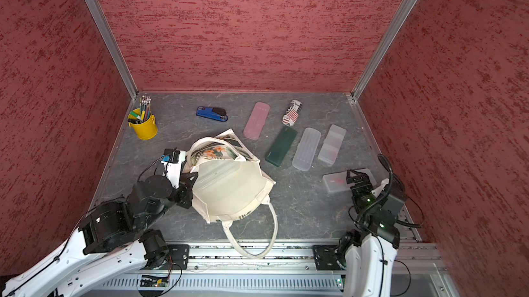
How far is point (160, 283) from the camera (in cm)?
72.4
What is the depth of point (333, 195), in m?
0.892
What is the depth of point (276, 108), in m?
1.171
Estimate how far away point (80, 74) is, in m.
0.834
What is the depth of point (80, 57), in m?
0.845
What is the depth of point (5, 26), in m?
0.568
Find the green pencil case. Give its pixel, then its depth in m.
(282, 145), 1.033 m
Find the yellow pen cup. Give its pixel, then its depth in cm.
(141, 118), 98.6 cm
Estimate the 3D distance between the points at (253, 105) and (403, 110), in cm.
62.6
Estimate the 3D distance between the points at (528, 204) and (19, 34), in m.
1.304
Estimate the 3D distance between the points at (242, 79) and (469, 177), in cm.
90.1
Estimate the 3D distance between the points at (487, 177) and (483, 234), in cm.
16.0
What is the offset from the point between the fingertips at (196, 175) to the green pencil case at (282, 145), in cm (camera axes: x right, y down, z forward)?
32.0, -3.9, 36.7
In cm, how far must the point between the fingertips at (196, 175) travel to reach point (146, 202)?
22.7
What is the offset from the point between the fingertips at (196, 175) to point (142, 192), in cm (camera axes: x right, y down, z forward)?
-6.6, -2.8, -22.5
